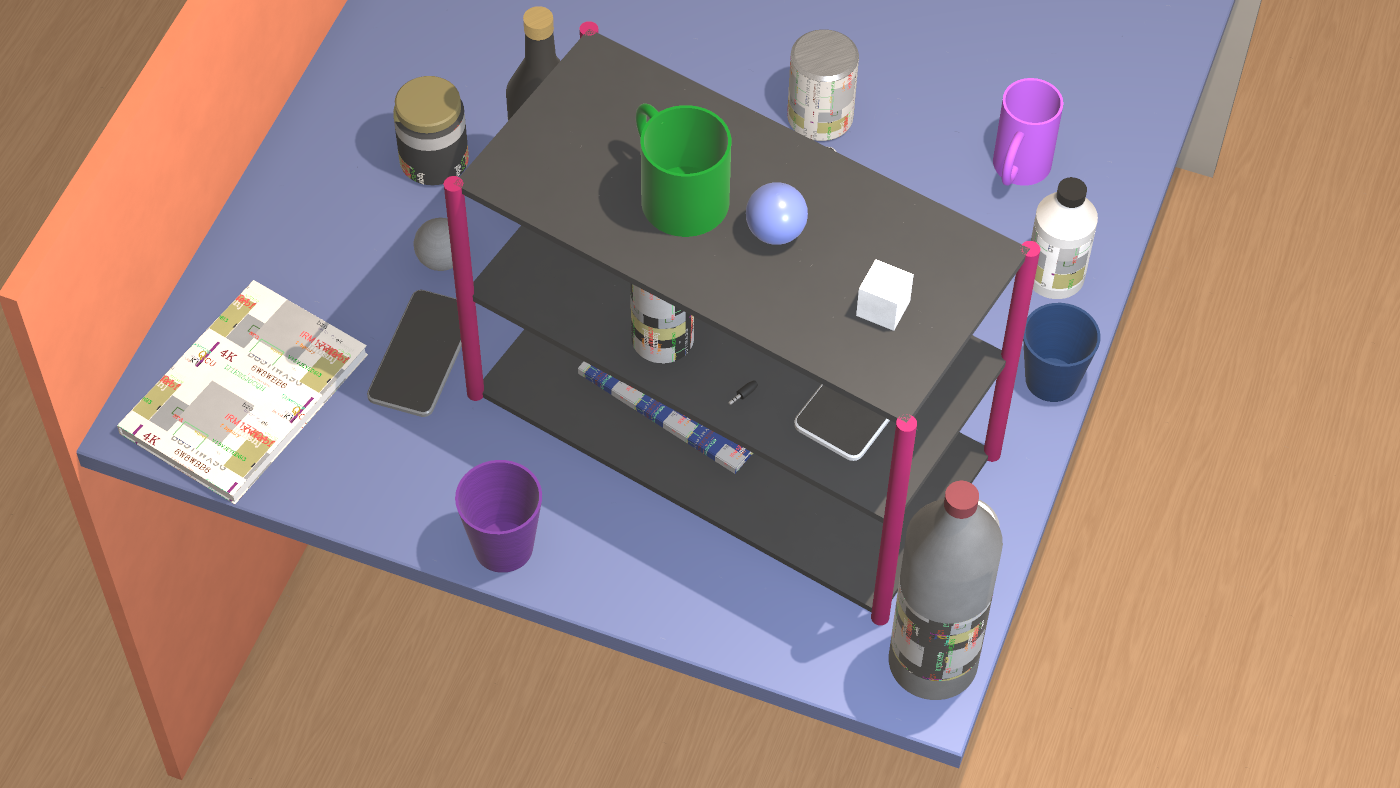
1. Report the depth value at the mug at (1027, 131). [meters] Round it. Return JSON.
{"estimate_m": 2.9}
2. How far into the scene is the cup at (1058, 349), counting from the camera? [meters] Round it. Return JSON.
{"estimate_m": 2.8}
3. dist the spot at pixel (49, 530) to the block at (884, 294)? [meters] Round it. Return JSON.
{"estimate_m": 1.6}
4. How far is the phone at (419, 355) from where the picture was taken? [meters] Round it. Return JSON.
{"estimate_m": 2.8}
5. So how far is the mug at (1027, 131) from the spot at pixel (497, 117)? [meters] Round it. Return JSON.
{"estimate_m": 0.6}
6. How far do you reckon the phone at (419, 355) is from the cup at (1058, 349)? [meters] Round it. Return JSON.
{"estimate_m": 0.7}
